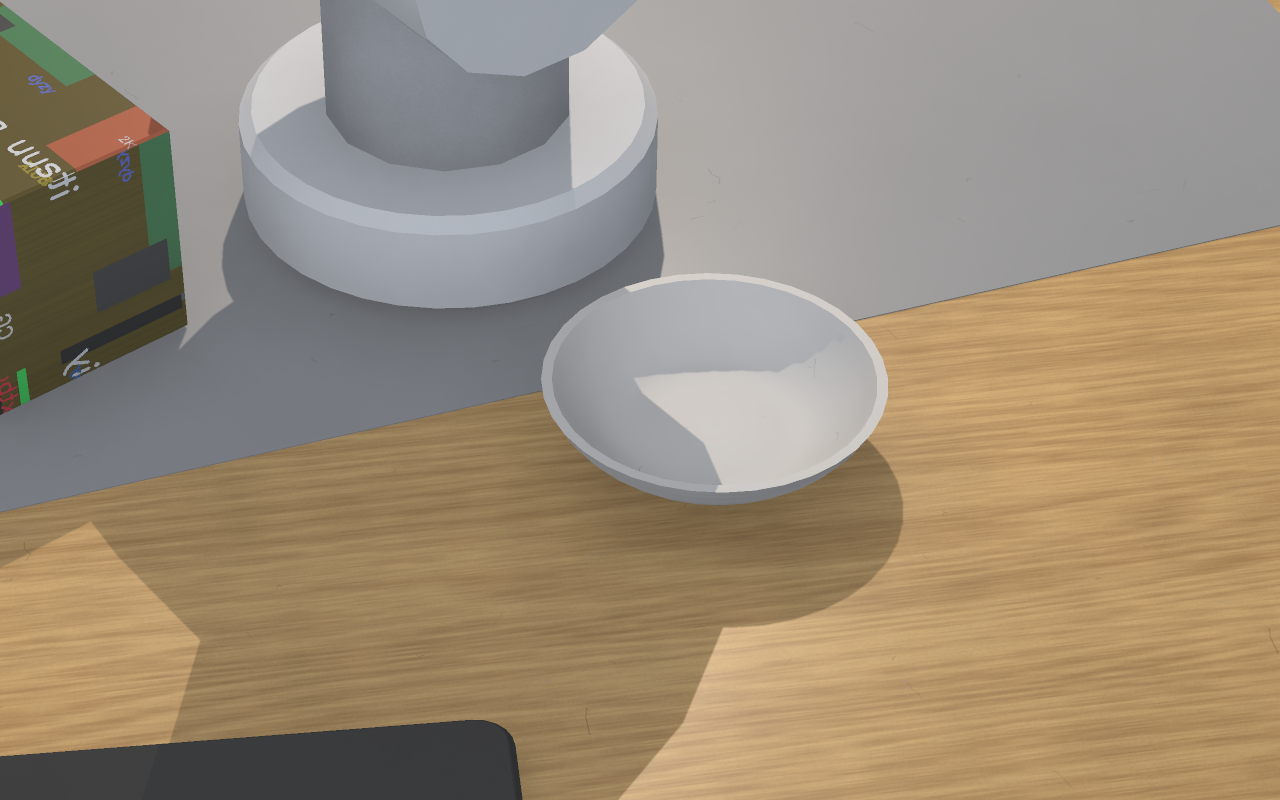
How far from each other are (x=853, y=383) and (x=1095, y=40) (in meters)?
0.223

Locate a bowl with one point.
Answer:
(714, 387)

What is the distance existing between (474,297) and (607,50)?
10.3 cm

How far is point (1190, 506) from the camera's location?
890mm

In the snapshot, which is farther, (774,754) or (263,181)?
(263,181)

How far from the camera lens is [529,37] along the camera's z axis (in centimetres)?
90.7

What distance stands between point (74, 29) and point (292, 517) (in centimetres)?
26.0

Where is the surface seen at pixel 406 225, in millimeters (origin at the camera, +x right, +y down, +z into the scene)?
(-68, -51, 930)

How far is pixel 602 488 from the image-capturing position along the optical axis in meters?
0.892

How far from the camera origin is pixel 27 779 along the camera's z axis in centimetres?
79.1

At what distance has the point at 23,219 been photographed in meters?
0.879

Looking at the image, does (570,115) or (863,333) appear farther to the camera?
(570,115)

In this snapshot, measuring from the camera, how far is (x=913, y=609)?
85.6 centimetres

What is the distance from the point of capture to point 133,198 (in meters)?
0.903

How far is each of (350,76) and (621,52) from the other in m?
0.099

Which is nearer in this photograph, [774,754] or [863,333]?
[774,754]

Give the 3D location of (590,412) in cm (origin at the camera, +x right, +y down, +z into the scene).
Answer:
(-1.4, 0.4, 90.3)

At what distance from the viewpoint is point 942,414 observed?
919mm
